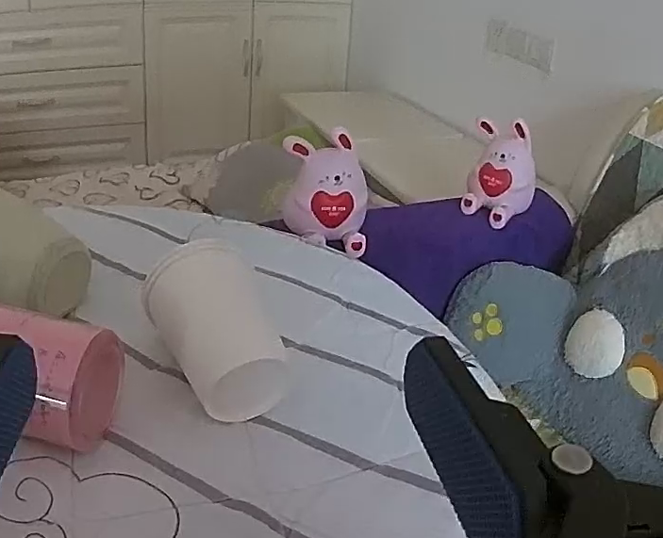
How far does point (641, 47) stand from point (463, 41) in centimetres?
62.8

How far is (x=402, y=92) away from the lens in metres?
1.879

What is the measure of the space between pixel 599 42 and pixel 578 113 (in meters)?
0.168

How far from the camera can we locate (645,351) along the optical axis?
0.665 metres

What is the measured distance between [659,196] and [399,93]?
1.216 metres

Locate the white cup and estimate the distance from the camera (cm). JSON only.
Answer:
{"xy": [218, 339], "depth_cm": 30.4}

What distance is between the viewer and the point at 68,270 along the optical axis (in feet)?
1.188

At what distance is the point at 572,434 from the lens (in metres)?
0.731

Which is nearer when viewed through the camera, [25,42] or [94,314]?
[94,314]

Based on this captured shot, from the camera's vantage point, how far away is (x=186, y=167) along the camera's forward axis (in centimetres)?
167.7

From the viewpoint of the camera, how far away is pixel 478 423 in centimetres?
9.2

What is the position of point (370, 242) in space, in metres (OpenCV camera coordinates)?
(0.055, -0.036, 0.822)

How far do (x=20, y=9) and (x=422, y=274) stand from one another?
1.633 meters

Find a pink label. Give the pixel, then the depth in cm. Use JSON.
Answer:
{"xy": [63, 367], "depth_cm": 25.4}

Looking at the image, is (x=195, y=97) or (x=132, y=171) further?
(x=195, y=97)

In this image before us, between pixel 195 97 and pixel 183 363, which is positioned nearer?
pixel 183 363

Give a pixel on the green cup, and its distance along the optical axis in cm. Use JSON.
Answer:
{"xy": [10, 258], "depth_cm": 33.9}

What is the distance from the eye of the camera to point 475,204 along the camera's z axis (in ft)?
2.981

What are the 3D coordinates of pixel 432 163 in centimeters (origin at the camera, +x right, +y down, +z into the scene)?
(24.9, -24.9, 138.9)

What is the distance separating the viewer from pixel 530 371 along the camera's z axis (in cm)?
79.1
